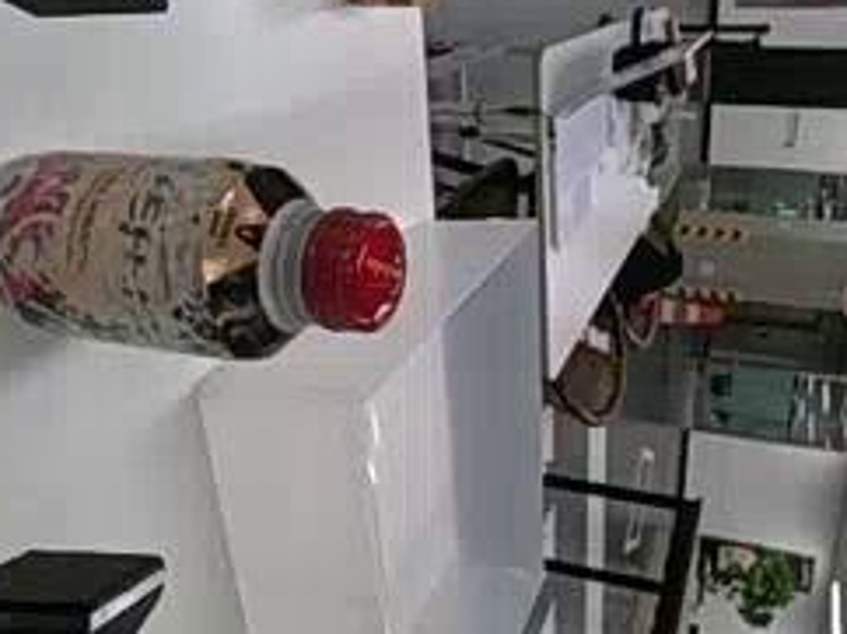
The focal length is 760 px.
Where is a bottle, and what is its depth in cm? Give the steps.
Pixel: (180, 257)
Edge pixels: (184, 350), (205, 162)
Span in the image = √((205 - 184)² + (350 - 162)²) = 189 px
Actual span ≈ 5.8 cm
Distance from the camera = focal length × actual span / span in the image = 760 × 5.8 / 189 = 23.3 cm
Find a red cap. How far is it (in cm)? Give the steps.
Pixel: (355, 243)
Edge pixels: (353, 211), (353, 331)
Span in the image = 331 - 211 = 120 px
Actual span ≈ 3.6 cm
Distance from the camera = focal length × actual span / span in the image = 760 × 3.6 / 120 = 22.8 cm
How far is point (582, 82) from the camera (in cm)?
145.8
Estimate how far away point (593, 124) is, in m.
1.46
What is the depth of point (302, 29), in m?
0.41
